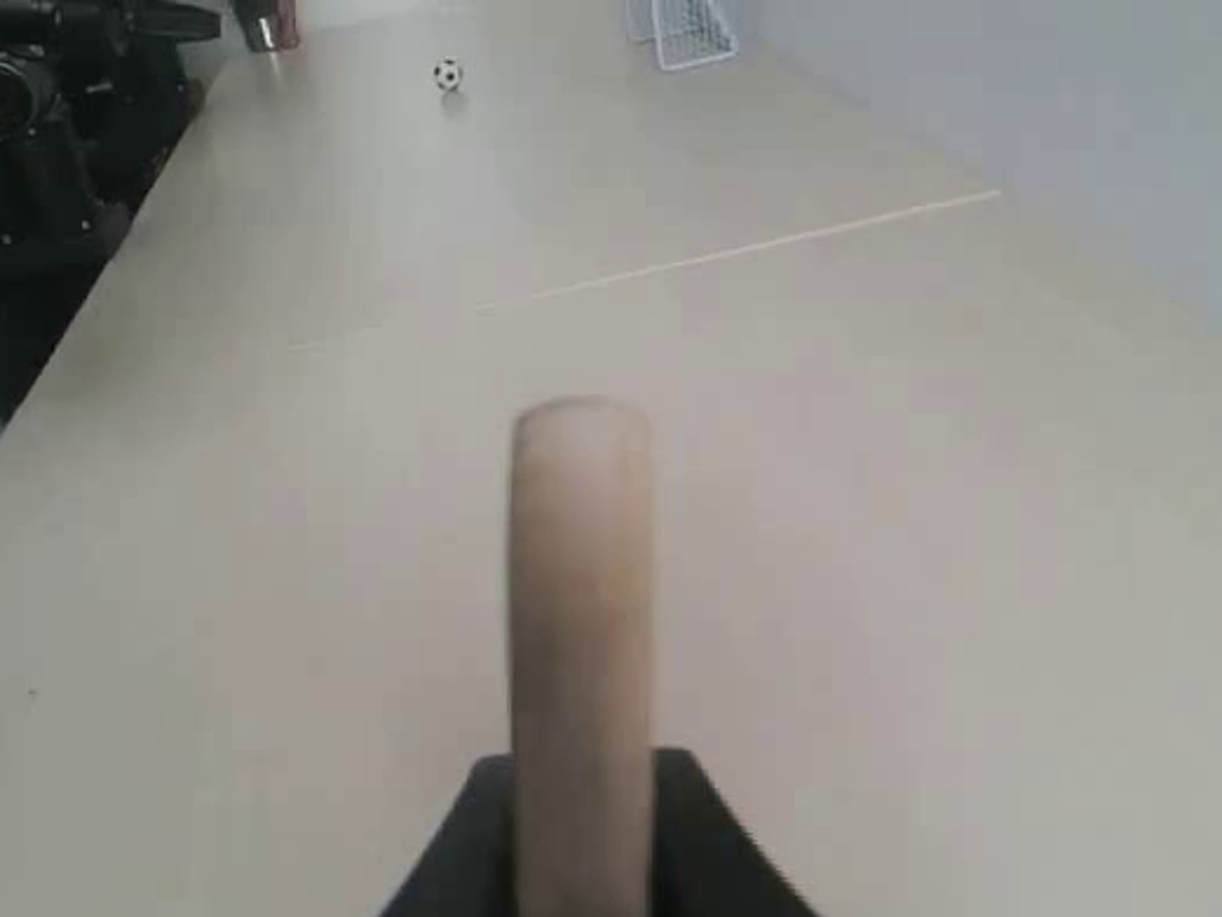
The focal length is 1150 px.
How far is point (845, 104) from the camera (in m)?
1.04
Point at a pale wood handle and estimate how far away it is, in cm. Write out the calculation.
Position in the image: (582, 474)
Opposite edges: (514, 762), (650, 762)
Size in the image = 650 − 514 = 136 px
Real size ≈ 1.0 cm
Depth = focal length × real size ÷ size in the image = 1150 × 1.0 ÷ 136 = 8.5 cm
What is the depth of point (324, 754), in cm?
45.5
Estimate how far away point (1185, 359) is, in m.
0.58
